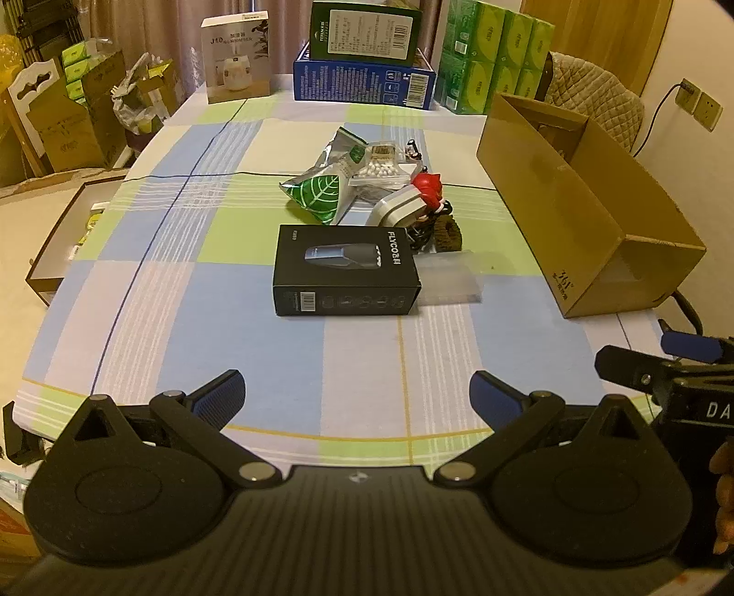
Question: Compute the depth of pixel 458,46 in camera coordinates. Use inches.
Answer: ~21 inches

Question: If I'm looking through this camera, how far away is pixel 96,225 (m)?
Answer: ~0.37 meters

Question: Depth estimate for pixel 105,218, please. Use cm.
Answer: ~39 centimeters

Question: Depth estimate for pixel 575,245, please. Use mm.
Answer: ~313 millimeters

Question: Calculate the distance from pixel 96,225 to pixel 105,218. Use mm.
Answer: ~17 millimeters

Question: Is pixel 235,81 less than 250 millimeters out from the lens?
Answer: No

